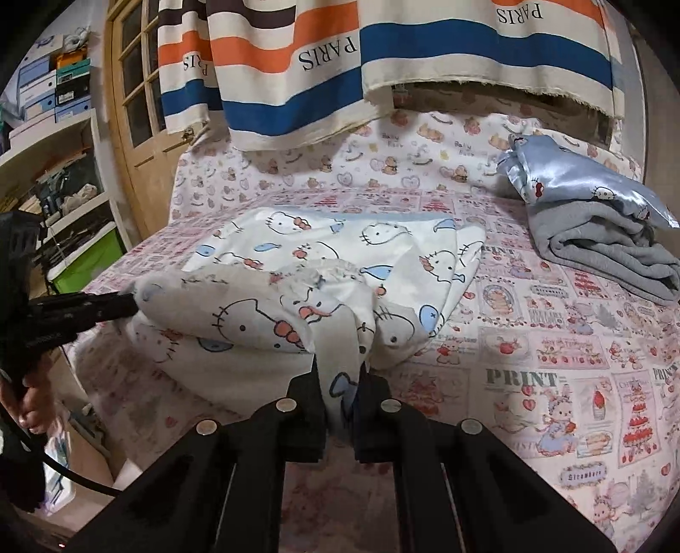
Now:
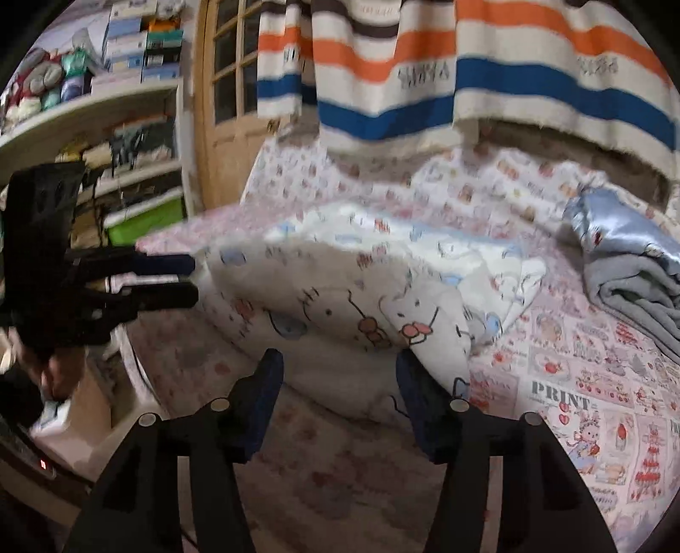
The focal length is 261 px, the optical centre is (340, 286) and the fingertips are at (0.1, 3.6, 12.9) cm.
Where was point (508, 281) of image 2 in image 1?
[443, 259]
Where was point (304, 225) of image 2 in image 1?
[222, 240]
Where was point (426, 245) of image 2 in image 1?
[349, 235]
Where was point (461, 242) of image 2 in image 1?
[387, 224]
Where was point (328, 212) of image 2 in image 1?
[245, 220]
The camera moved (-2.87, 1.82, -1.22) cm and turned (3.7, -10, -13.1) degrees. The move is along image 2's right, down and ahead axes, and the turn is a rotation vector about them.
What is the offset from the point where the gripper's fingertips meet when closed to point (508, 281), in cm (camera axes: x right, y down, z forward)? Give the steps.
Match in image 1: (443, 259)
Lens distortion: significant, but it mostly cancels in the depth
With the camera's turn undone = (443, 259) rotated by (-3.7, 10, 13.1) degrees = (501, 306)
Disparity in y = 306 − 281 = 25 px
Pixels from centre = 306 − 286 = 20 px
Depth = (focal length × move down − pixels from centre × move ahead) ÷ disparity = (261 × 1.82 − 20 × (-1.22)) ÷ 25 = (475.02 − (-24.4)) ÷ 25 = 499.42 ÷ 25 = 20.0 cm
Right of the camera ≈ 15.1 cm
Down from the camera ≈ -0.5 cm
Offset = (right, down, depth) − fingertips = (15.1, -0.5, 20.0) − (0.1, 3.6, 12.9) = (15.0, -4.1, 7.1) cm
Would closing now pinch that exact spot? no
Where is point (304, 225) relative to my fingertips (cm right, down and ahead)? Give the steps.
Match in image 1: (222, 240)
Lens distortion: too large to triangulate
Depth ≈ 30.3 cm
Right of the camera ≈ -4.3 cm
Down from the camera ≈ -7.3 cm
Offset = (right, down, depth) − fingertips = (-4.3, -7.3, 30.3) − (0.1, 3.6, 12.9) = (-4.4, -10.9, 17.4) cm
Would closing now pinch that exact spot? no
